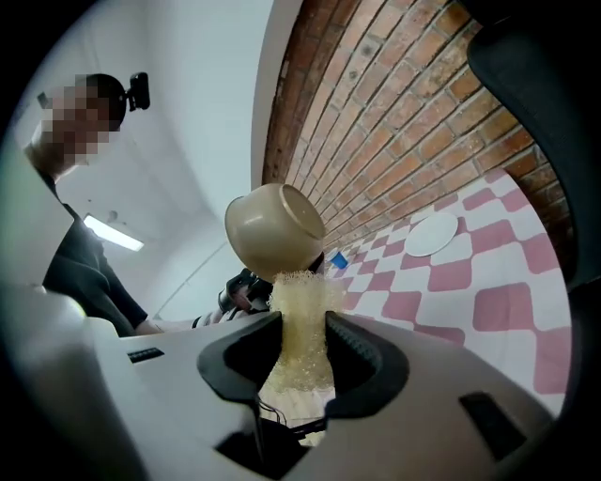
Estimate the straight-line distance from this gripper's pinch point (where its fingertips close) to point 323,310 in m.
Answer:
0.026

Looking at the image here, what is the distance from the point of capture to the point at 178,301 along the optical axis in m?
2.395

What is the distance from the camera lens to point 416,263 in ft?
0.938

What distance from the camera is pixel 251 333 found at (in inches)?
2.72

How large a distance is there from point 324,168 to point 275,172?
1.195 ft

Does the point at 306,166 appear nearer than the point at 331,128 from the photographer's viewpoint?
No

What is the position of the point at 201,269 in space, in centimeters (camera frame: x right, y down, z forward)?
(-220.2, 56.8, 270.5)

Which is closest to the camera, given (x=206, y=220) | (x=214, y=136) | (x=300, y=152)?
(x=300, y=152)

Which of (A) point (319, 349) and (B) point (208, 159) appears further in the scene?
(B) point (208, 159)

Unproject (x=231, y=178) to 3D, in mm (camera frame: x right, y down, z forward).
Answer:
(-529, -474, 944)

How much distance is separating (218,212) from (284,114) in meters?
2.386

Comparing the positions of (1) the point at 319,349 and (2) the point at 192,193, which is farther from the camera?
(2) the point at 192,193

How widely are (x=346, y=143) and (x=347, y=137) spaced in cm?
2.1

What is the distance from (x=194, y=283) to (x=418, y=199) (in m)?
3.644

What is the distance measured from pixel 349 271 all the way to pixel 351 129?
52.4 cm

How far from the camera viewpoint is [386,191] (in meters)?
0.461

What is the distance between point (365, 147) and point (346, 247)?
21.99 inches

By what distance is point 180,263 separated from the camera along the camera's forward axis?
257.6cm

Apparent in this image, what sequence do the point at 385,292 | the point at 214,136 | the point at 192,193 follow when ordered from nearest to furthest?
1. the point at 385,292
2. the point at 214,136
3. the point at 192,193

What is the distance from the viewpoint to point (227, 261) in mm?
2904

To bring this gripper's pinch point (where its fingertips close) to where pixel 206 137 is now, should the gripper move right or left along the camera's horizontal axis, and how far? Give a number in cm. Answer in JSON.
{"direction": "left", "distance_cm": 66.3}

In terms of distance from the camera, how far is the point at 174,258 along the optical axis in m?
2.541

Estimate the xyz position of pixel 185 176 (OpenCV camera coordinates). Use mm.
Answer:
(-2026, -1154, 1928)

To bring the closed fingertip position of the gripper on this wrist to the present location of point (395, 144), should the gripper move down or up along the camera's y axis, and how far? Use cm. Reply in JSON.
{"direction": "up", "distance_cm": 34.8}

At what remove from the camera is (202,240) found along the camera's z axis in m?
2.824

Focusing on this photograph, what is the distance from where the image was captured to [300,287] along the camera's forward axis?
0.398ft

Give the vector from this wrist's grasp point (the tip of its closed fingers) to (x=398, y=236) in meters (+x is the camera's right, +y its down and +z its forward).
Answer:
(0.336, -0.076, 0.332)
